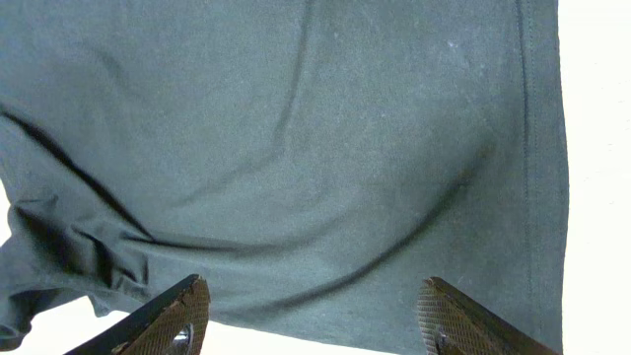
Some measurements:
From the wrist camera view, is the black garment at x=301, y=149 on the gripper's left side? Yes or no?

yes

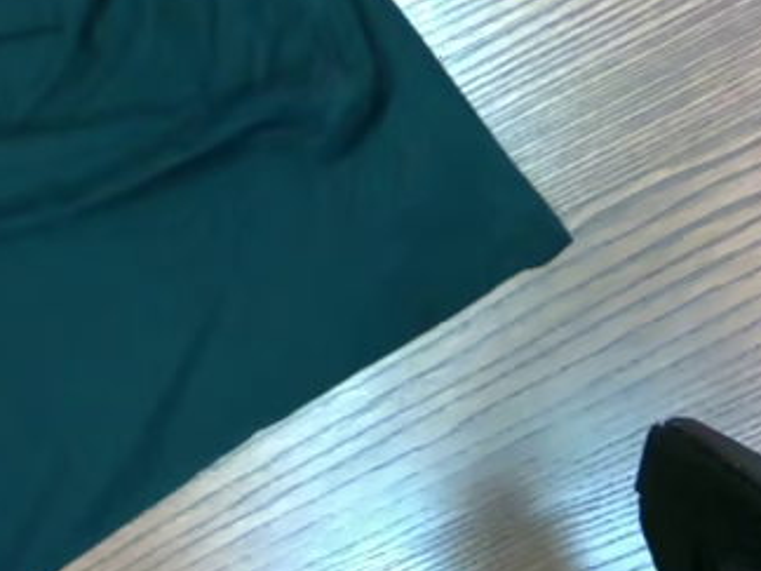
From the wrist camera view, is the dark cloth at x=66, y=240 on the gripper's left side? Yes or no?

yes

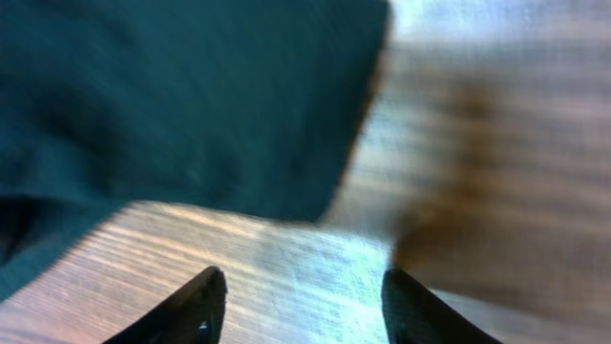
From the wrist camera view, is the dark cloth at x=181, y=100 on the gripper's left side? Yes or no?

yes

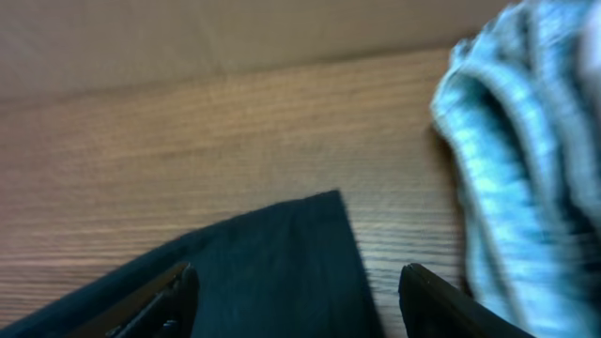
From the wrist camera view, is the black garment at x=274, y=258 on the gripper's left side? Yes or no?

yes

